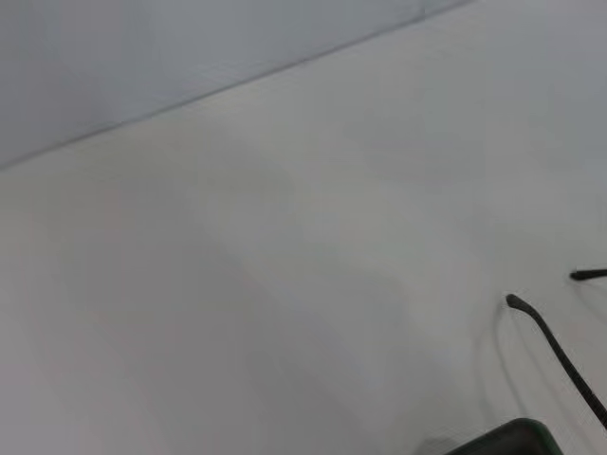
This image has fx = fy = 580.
point (376,291)-point (492,154) closer to camera	point (376,291)
true distance point (293,113) to point (525,333)	8.4 in
point (359,286) camera distance	13.2 in
point (540,25) camera range	22.3 in
point (293,113) z-depth	16.4 in
point (525,333) vs point (405,411) farther	point (525,333)
